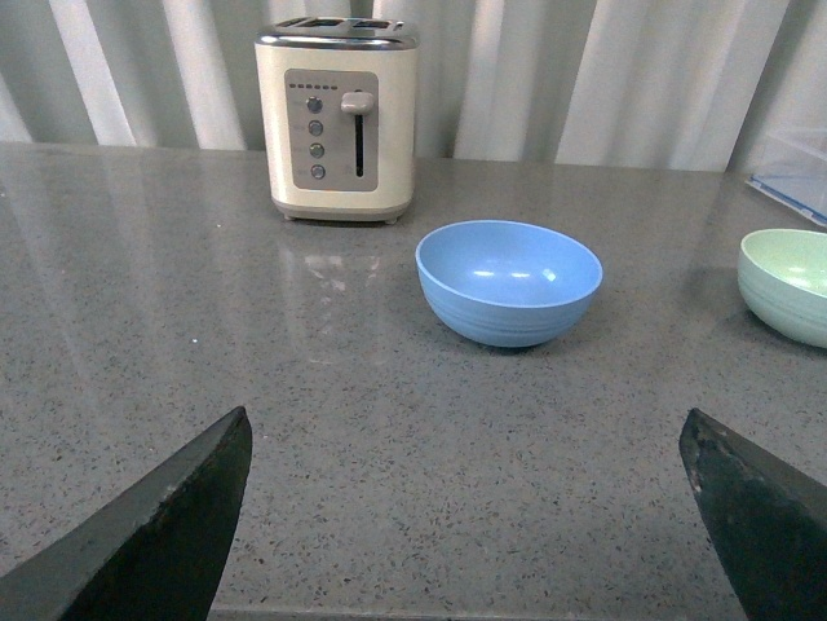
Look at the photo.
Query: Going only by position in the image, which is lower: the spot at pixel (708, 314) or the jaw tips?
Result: The jaw tips
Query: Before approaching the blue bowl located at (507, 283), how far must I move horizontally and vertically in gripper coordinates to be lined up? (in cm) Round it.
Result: Right 7 centimeters, then down 12 centimeters
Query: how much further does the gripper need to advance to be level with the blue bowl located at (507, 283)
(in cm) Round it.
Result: 32 centimeters
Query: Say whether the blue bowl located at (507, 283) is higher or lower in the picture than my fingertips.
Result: Higher
